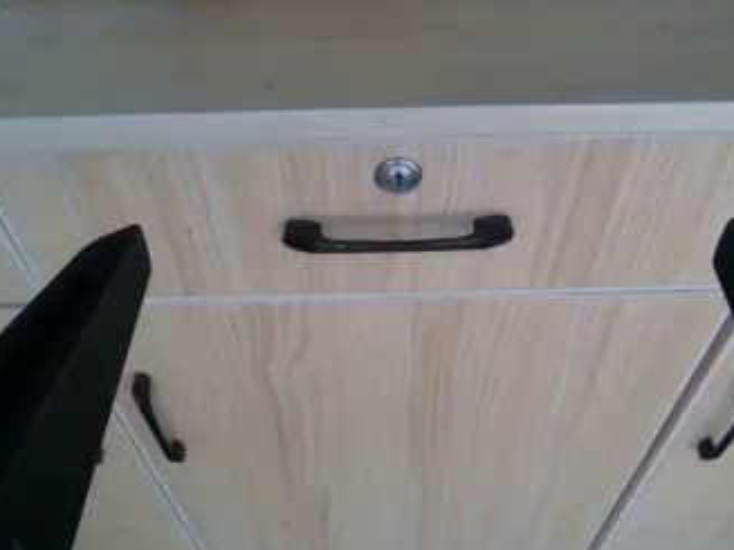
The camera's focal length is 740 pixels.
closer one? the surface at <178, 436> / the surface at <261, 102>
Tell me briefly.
The surface at <261, 102>, I think.

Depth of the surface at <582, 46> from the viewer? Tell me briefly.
Somewhere near 35.2 centimeters.

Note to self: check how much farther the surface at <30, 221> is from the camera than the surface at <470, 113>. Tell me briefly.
5.9 centimeters.

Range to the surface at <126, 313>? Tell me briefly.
Somewhere near 11.5 centimeters.

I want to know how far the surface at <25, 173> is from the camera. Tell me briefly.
Close to 35.2 centimeters.

